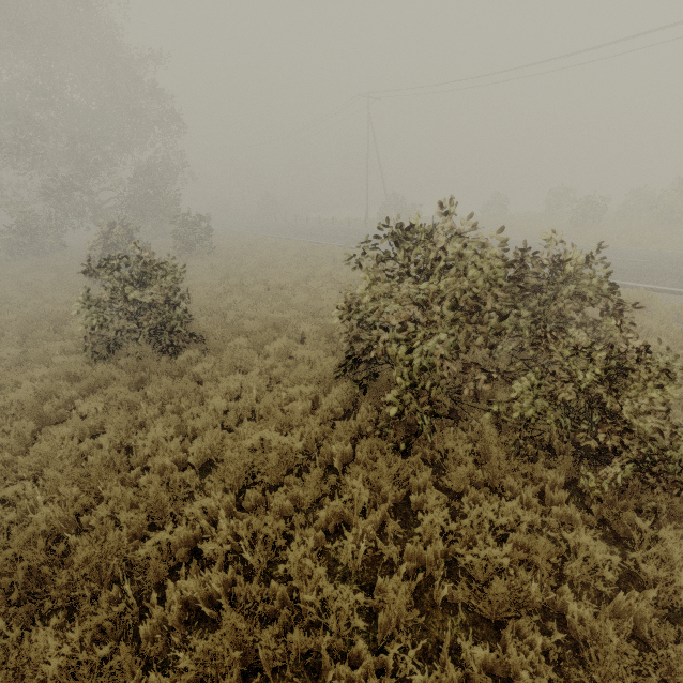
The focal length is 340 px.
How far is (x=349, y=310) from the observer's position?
18.3 feet

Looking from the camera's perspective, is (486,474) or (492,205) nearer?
(486,474)

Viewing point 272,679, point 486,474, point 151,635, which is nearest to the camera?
point 272,679

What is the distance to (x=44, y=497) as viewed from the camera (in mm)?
5045

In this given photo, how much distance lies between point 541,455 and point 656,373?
1.98m

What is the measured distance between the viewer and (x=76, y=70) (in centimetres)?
2483

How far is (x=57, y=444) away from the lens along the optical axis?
236 inches

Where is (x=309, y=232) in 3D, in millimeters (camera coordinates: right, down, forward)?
(-2857, -9760, 30711)

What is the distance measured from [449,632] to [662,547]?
249 cm

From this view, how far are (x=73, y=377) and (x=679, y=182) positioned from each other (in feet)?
111

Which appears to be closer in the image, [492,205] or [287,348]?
[287,348]

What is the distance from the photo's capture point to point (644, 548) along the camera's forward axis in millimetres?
3818

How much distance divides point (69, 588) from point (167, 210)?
28.2 m

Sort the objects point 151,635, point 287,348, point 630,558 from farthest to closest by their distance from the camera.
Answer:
point 287,348 → point 630,558 → point 151,635

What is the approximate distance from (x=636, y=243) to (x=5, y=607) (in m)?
26.5

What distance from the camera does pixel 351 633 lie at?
352cm

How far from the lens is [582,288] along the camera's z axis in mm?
5843

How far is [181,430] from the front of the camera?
253 inches

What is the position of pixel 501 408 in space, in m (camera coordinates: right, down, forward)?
(2.72, 1.14, 5.84)

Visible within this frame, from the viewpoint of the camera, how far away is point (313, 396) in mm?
7078

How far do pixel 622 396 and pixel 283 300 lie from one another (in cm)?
1041

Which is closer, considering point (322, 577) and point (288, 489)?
point (322, 577)
